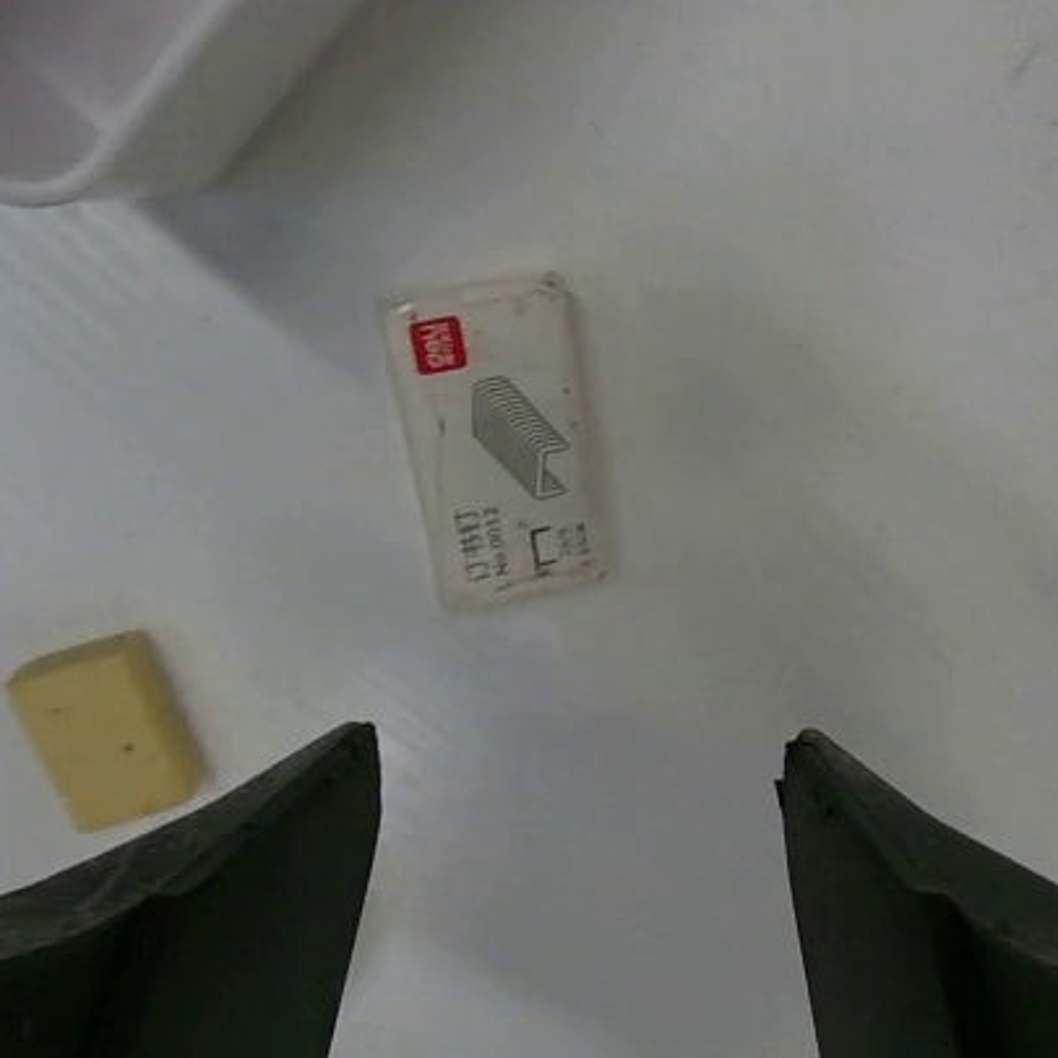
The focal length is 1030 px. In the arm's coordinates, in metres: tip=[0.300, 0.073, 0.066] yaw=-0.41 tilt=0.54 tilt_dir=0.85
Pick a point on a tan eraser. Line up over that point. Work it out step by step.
Tan eraser: at (100, 710)
Where the gripper would land: (537, 613)
Offset right in the picture ≈ -0.080 m
Offset up in the picture ≈ -0.009 m
Picture right, in the arm's axes = (cos(yaw), sin(yaw)) = (cos(-0.41), sin(-0.41)) = (0.917, -0.399)
Picture up, in the arm's axes = (-sin(yaw), cos(yaw)) = (0.399, 0.917)
Move = offset right * picture right + offset up * picture up = -0.080 * (0.917, -0.399) + (-0.009) * (0.399, 0.917) = (-0.077, 0.024) m
Goal = tip + move = (0.300, 0.073) + (-0.077, 0.024) = (0.223, 0.097) m
Length of the move = sqrt((-0.077)^2 + 0.024^2) = 0.081 m
Lined up already (within 0.02 m)? 0.081 >= 0.02, so no
